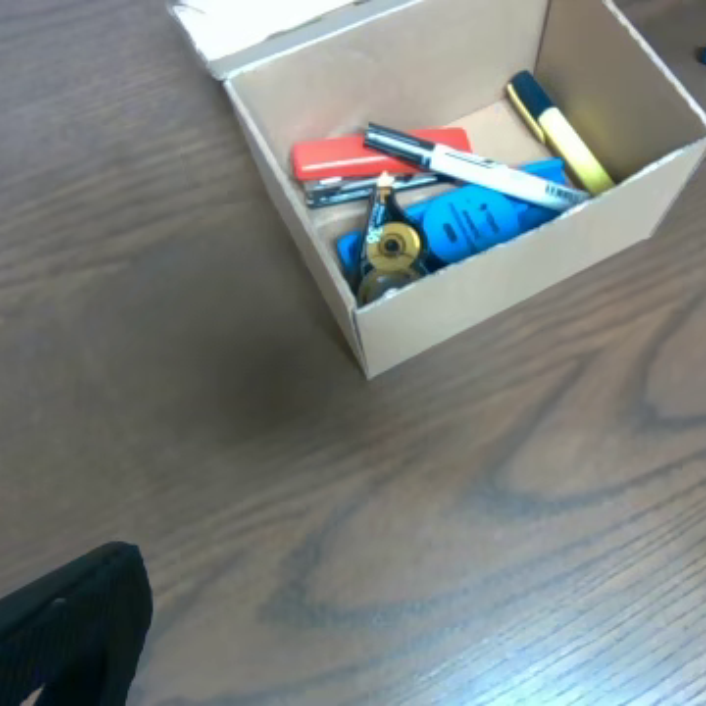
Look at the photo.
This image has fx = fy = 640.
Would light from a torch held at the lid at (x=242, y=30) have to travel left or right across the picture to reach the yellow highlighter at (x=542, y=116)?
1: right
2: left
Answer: 1: right
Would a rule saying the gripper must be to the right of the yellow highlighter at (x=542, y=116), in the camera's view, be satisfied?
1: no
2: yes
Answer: 1: no
